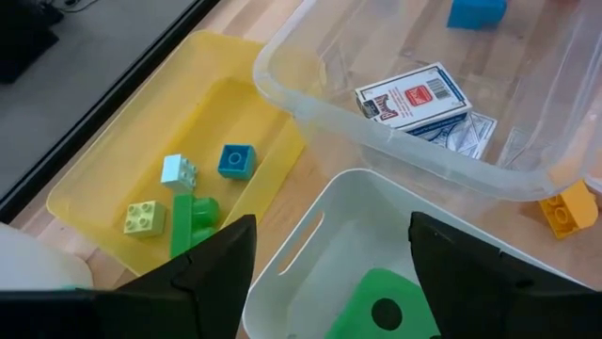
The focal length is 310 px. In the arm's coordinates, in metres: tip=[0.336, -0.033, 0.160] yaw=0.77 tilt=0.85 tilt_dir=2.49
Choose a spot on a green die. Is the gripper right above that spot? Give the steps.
Green die: pixel (386, 306)
Spot straight below the gripper: (351, 287)
Gap right in the image ≈ 0.022 m
Gap up in the image ≈ -0.020 m
Image right, in the arm's axes = (cos(yaw), sin(yaw)) = (cos(0.77), sin(0.77)) = (0.718, 0.696)
Image up, in the arm's axes = (-sin(yaw), cos(yaw)) = (-0.696, 0.718)
Move = gap right × image right + gap up × image up = 0.022 × (0.718, 0.696) + (-0.020) × (-0.696, 0.718) = (0.030, 0.001) m
Goal = tip + move = (0.336, -0.033) + (0.030, 0.001) = (0.366, -0.032) m
Distance to move = √(0.030² + 0.001²) = 0.030 m
Lined up (within 0.02 m)? 0.030 ≥ 0.02, so no
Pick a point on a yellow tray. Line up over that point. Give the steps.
Yellow tray: pixel (114, 169)
Spot straight below the gripper: (351, 287)
Gap right in the image ≈ -0.254 m
Gap up in the image ≈ 0.128 m
Image right, in the arm's axes = (cos(yaw), sin(yaw)) = (cos(0.77), sin(0.77)) = (0.718, 0.696)
Image up, in the arm's axes = (-sin(yaw), cos(yaw)) = (-0.696, 0.718)
Move = gap right × image right + gap up × image up = -0.254 × (0.718, 0.696) + 0.128 × (-0.696, 0.718) = (-0.271, -0.085) m
Goal = tip + move = (0.336, -0.033) + (-0.271, -0.085) = (0.065, -0.118) m
Distance to move = √((-0.271)² + (-0.085)²) = 0.284 m
Lined up already (within 0.02 m)? 0.284 ≥ 0.02, so no
